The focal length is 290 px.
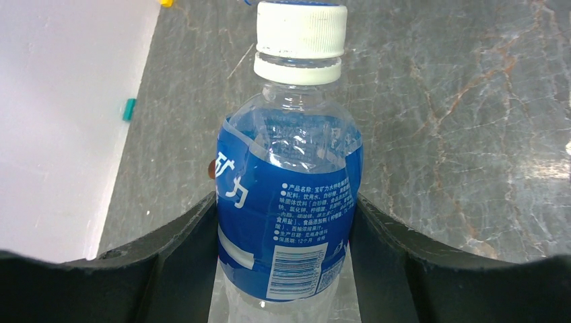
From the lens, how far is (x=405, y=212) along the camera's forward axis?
0.28m

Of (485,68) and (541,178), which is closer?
(541,178)

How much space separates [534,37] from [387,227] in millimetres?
269

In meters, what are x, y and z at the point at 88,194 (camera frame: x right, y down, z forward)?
(-0.414, 0.067, 0.593)

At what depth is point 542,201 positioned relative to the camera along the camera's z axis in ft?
0.73

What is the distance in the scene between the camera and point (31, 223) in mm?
523

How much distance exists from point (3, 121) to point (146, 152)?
0.740 ft

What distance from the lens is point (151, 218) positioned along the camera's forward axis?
503 mm

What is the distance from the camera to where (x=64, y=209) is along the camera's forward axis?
56.1 cm

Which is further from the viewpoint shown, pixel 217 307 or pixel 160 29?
pixel 160 29

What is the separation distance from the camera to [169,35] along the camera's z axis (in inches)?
24.30

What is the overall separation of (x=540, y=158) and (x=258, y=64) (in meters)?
0.25

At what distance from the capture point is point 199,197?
1.458 feet

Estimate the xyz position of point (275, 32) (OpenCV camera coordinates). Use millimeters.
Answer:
(-5, -40, 89)

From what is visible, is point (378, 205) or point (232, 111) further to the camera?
point (232, 111)

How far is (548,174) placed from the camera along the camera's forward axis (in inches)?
8.84

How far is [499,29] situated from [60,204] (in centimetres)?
72.9
